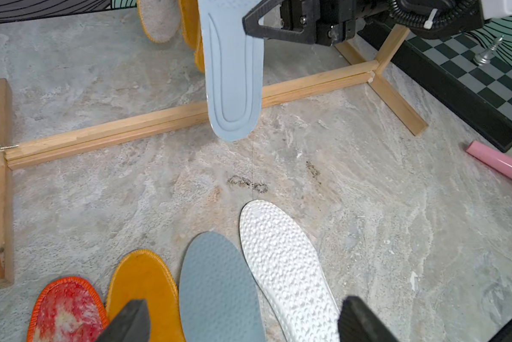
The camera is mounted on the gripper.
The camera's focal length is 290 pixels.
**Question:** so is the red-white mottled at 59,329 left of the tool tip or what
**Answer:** yes

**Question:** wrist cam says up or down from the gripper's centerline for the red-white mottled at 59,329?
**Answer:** down

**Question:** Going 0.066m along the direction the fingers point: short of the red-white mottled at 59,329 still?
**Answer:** yes

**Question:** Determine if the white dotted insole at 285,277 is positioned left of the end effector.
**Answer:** no

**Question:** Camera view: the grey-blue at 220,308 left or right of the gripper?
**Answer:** left

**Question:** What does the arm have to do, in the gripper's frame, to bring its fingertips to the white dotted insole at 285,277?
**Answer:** right 0.050m; down 0.185m; forward 0.168m

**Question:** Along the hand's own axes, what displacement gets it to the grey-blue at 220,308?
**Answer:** left 0.023m; down 0.189m; forward 0.135m

